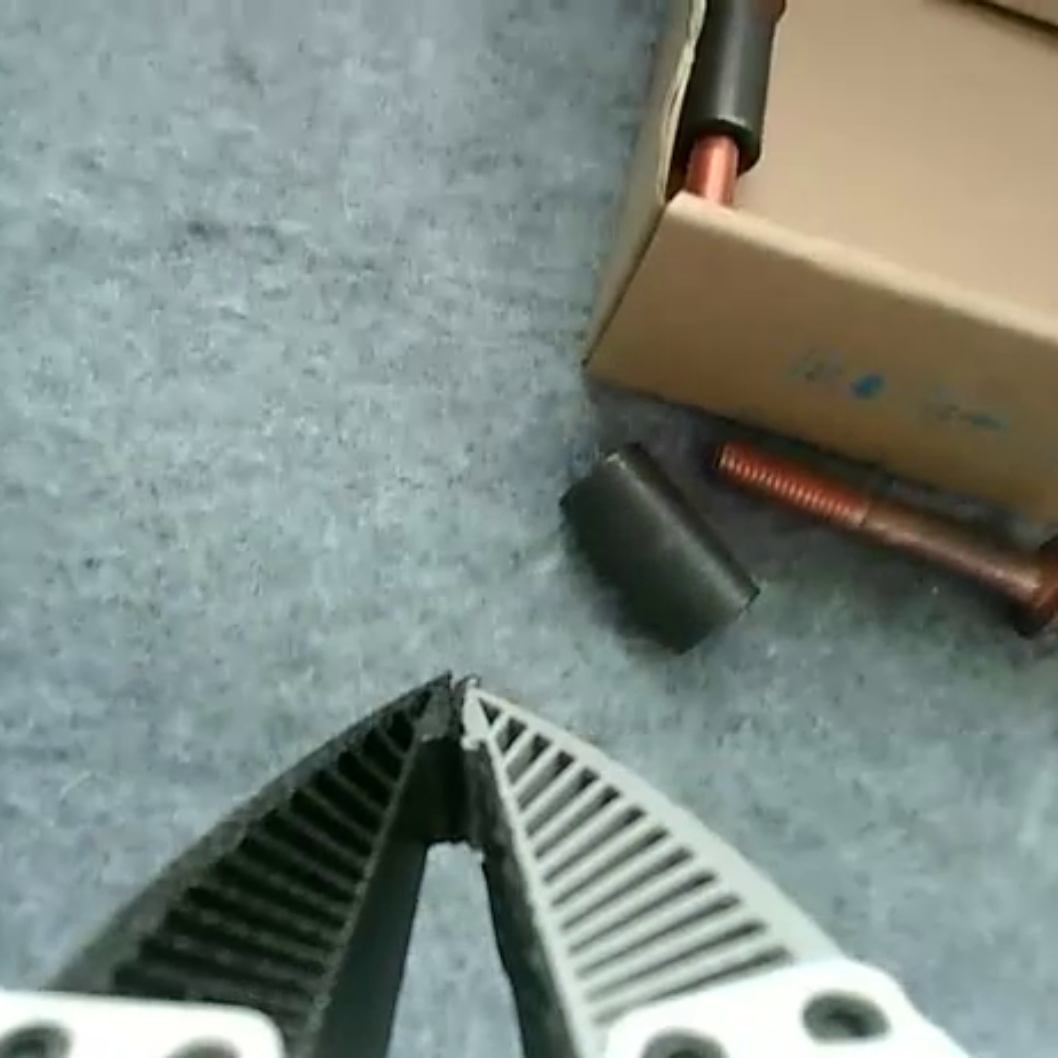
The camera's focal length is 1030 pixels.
- the loose bolt distance from lens: 19 cm
- the loose sleeve at pixel (x=657, y=549) distance from the loose bolt at pixel (x=909, y=529): 5 cm
- the loose sleeve width estimate: 2 cm
- the loose sleeve real-world length: 3 cm
